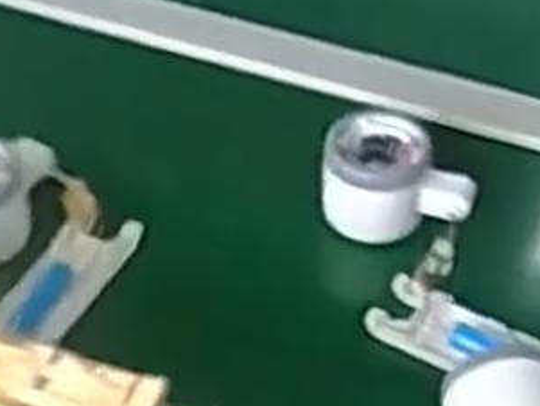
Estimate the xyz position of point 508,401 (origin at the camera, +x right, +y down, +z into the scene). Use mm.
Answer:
(112, 93, 647)

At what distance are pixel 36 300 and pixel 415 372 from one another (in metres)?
0.204

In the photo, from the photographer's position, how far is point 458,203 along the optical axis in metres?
0.778

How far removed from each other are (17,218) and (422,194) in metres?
0.226

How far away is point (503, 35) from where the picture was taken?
190.4cm

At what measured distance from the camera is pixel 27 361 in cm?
55.7

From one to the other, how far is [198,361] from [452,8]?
1239 millimetres

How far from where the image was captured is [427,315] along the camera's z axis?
742 mm

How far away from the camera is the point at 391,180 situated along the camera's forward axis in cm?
76.2

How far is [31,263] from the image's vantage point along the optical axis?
2.571 feet

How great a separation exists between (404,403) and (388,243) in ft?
0.401

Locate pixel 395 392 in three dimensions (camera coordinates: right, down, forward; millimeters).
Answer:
(64, 96, 702)

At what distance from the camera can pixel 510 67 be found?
6.372 feet

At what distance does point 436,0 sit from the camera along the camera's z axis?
72.95 inches

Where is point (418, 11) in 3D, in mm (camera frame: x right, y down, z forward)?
(199, -255, 1857)

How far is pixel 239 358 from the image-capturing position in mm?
710
